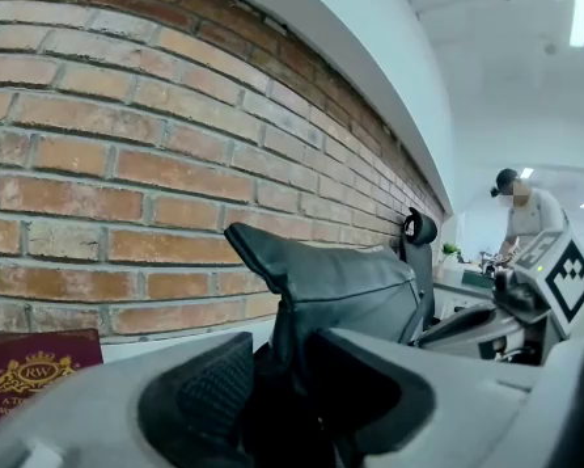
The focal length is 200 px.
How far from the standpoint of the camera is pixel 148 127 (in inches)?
9.29

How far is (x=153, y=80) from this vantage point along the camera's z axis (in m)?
0.225

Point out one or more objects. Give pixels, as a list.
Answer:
- burgundy booklet (25,386)

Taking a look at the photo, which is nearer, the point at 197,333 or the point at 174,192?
the point at 174,192

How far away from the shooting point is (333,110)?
0.513 meters

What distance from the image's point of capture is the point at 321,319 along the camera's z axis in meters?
0.111

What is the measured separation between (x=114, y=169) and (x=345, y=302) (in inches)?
12.89

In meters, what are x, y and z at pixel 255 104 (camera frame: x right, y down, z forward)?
(-0.071, -0.261, 0.353)

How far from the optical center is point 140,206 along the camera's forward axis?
245 millimetres

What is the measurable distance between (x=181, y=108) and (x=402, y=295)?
41.2cm

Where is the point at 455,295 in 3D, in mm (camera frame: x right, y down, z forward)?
(1018, 378, 1005)

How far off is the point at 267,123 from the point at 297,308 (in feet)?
1.275

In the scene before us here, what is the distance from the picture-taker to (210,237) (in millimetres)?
326

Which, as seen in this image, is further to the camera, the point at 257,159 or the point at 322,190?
the point at 322,190

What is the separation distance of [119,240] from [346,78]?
69.7 centimetres

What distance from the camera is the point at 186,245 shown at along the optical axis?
11.76 inches

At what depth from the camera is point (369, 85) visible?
50.1cm

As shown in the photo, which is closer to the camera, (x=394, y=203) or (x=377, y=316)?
(x=377, y=316)
